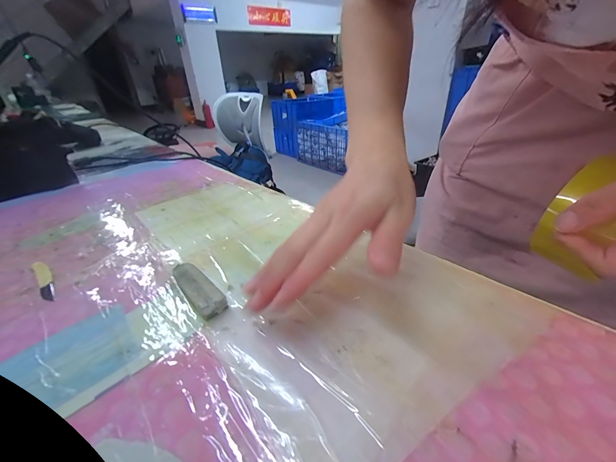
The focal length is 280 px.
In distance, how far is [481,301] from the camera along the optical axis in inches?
8.13

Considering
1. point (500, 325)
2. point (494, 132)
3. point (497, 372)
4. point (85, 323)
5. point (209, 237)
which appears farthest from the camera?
point (494, 132)

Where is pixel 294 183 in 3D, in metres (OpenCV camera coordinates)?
(-0.133, -0.465, 2.652)

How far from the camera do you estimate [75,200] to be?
0.415 m

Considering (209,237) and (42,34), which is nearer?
(209,237)

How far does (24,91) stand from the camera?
84.4cm

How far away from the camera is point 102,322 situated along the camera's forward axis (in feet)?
0.693

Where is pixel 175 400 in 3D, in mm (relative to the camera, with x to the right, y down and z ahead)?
(-77, 98, 160)

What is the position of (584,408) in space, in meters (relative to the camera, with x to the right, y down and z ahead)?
(0.138, 0.089, 0.138)

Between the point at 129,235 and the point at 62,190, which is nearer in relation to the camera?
the point at 129,235

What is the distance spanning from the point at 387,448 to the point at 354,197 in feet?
0.467

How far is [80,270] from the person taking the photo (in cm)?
26.9

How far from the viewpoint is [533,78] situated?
0.303 metres

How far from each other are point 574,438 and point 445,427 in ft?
0.187

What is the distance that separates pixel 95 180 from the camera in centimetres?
49.0

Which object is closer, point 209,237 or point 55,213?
point 209,237

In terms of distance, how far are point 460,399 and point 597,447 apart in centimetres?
5.6

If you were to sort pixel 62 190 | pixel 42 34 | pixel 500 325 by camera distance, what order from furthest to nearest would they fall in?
pixel 42 34
pixel 62 190
pixel 500 325

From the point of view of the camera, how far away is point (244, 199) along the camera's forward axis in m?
0.391

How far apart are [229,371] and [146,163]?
54.3cm

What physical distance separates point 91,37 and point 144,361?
141.8 cm

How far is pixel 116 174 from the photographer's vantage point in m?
0.520

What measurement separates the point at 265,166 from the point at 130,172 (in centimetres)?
50.8
